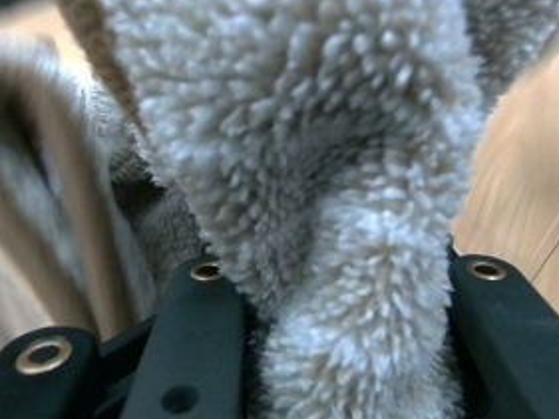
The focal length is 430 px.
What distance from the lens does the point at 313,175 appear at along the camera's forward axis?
0.208 feet

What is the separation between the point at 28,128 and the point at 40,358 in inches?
2.15

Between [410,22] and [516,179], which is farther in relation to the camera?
[516,179]

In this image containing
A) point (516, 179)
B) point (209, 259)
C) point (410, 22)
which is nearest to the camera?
point (410, 22)

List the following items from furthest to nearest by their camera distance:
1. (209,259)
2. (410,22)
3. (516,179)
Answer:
1. (516,179)
2. (209,259)
3. (410,22)

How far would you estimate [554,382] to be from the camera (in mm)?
52

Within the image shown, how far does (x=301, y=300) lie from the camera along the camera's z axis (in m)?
0.07

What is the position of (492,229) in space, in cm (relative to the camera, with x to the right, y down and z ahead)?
(11.5, 1.1, 22.9)

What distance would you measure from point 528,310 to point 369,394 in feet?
0.10

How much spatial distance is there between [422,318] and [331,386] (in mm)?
17

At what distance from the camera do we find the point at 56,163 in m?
0.10

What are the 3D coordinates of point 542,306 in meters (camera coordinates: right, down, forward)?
(0.042, 0.016, 0.067)

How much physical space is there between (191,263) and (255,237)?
0.02 metres

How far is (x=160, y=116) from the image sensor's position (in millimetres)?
60

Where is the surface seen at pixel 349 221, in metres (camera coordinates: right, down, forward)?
(0.010, 0.002, 0.062)

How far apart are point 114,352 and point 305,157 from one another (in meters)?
0.04

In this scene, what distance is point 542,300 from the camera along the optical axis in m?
0.07

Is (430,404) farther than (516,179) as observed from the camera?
No

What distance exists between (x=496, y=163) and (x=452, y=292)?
22.6cm

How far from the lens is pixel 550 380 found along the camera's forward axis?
0.05 m

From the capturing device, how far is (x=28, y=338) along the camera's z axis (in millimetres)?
66

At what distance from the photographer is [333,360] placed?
0.06 metres

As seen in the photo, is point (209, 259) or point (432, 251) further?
point (209, 259)
